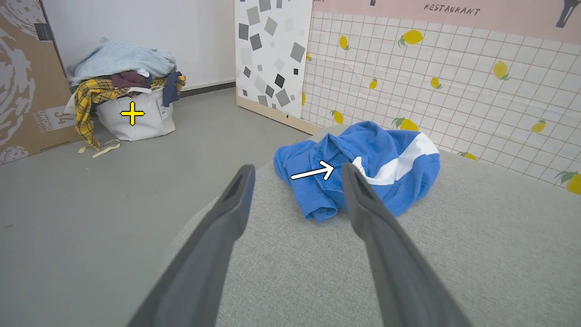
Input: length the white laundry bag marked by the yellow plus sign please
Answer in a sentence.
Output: The estimate for the length of the white laundry bag marked by the yellow plus sign is 0.341 meters.
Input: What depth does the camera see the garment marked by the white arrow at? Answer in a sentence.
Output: Looking through the camera, the garment marked by the white arrow is about 0.320 meters away.
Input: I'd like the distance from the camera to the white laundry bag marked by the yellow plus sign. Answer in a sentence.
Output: Relative to the camera, the white laundry bag marked by the yellow plus sign sits at a depth of 1.035 meters.
